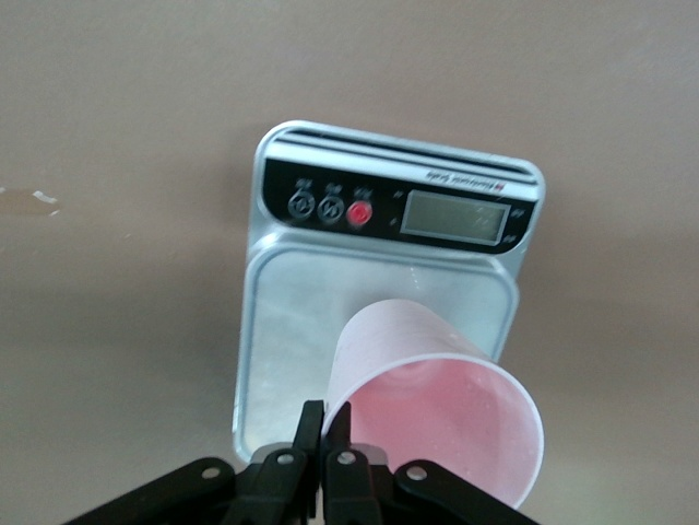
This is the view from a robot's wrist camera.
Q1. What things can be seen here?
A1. A digital scale, a cup and a black gripper are in view.

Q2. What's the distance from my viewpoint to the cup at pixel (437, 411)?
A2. Somewhere near 21.0 centimetres.

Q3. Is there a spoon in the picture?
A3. No, there isn't one.

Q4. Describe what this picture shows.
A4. A black gripper is at the rim of a tilted white cup with a pink inside, in front of a silver digital scale on a plain, light brownish surface.

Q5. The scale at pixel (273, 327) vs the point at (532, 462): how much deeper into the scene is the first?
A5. Around 7.1 centimetres deeper.

